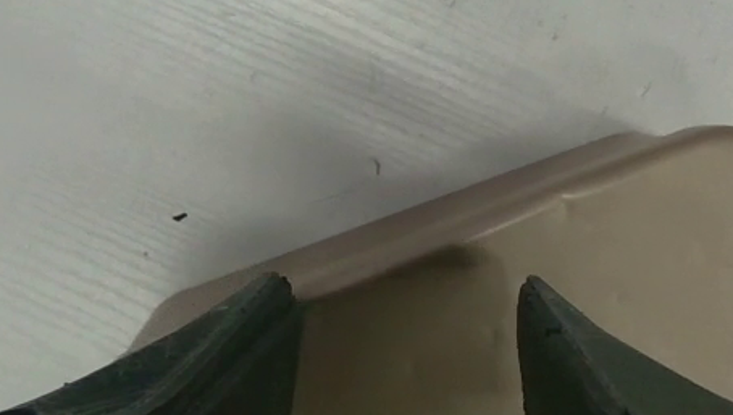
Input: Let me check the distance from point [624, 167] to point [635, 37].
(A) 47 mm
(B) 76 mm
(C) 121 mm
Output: B
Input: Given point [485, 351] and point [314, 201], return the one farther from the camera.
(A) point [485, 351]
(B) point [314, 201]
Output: B
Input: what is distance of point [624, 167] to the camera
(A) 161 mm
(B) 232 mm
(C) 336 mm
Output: A
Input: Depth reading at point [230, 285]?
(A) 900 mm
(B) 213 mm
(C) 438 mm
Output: B
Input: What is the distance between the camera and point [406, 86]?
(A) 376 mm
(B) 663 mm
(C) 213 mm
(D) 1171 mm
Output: C
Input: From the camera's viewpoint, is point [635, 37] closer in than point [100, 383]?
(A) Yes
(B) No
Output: B
